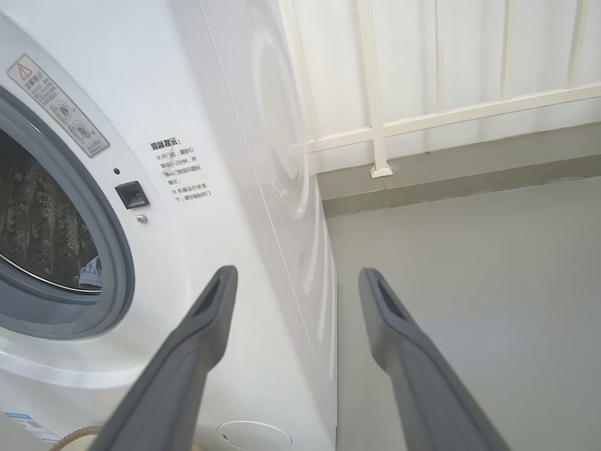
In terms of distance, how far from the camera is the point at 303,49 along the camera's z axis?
71.2cm

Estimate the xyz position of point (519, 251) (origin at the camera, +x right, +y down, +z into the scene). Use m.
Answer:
(0.431, 0.051, 0.613)

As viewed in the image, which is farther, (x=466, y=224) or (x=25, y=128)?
(x=466, y=224)

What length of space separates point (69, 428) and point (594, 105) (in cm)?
132.2

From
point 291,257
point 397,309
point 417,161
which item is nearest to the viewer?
point 397,309

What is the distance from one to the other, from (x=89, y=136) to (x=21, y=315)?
0.282 m

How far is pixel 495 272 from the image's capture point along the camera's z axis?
0.585m

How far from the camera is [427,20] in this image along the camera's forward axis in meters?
0.673

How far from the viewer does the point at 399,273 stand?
644mm

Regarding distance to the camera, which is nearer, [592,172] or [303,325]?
[303,325]

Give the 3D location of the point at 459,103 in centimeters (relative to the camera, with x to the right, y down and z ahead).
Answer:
(39.6, -30.3, 77.1)

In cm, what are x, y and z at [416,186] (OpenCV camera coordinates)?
(29.8, -9.8, 79.7)

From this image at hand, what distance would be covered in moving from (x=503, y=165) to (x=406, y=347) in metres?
0.862

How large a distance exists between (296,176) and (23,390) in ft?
1.527

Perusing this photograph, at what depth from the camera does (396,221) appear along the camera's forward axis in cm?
78.7

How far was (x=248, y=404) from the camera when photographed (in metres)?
0.334

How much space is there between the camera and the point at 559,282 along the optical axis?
0.534 metres

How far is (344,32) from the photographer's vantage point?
0.689 metres

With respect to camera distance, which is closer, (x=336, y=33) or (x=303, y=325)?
(x=303, y=325)

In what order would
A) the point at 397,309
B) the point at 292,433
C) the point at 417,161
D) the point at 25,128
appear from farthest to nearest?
the point at 417,161 > the point at 292,433 > the point at 25,128 > the point at 397,309

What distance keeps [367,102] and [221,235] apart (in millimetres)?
680

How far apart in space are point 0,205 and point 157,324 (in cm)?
34.1

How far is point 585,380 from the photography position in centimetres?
40.2
